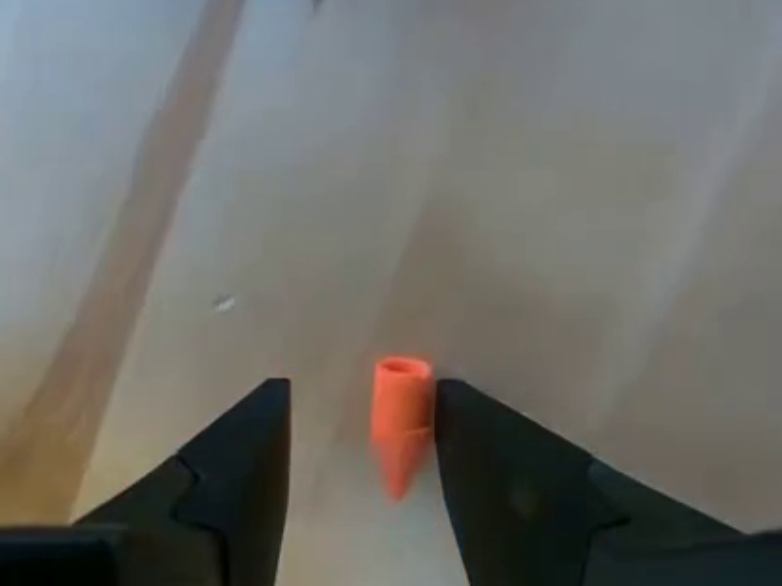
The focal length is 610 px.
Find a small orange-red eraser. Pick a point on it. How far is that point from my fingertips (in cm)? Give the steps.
Where the fingertips would meet: pixel (374, 410), depth ~ 11.0 cm
Small orange-red eraser: pixel (401, 414), depth ~ 11.5 cm
Ahead = object depth - fingertip depth = 11.5 - 11.0 = 0.5 cm
Right of the fingertips ~ 0.6 cm
Down from the fingertips ~ 0.2 cm
Total distance = sqrt(ahead**2 + right**2 + down**2) = sqrt(0.5**2 + 0.6**2 + 0.2**2) = 0.8 cm
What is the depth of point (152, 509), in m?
0.061
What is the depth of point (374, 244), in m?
0.118
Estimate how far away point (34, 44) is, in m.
0.126
